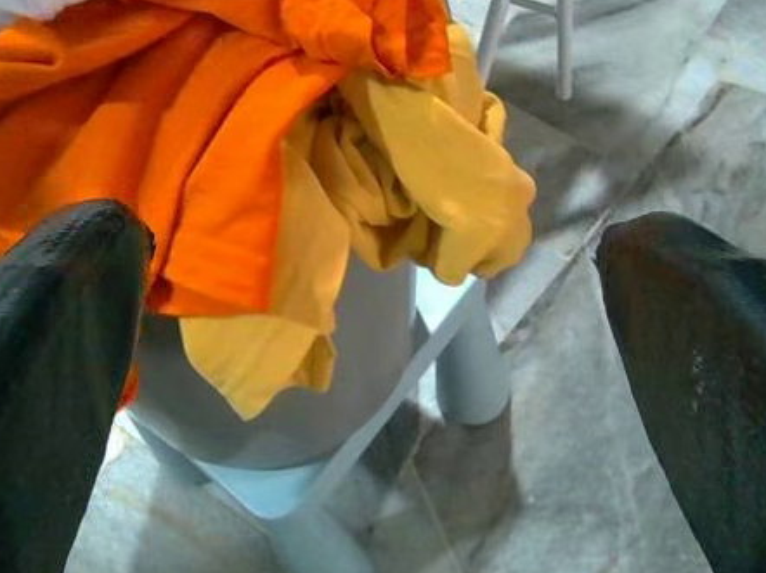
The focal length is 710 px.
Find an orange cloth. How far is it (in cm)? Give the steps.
Location: (158, 97)
Edge pixels: (44, 25), (245, 311)
Size in pixels = √((245 − 44)² + (311 − 25)²) = 350 px
True size ≈ 13.4 cm
Depth = focal length × true size / size in pixels = 710 × 13.4 / 350 = 27.2 cm
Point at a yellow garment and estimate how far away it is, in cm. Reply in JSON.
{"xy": [401, 170], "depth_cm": 27.8}
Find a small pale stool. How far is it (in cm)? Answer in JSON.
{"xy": [328, 568], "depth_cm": 64.2}
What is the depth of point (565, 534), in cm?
74.9
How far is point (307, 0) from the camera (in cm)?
26.0
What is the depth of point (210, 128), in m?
0.26
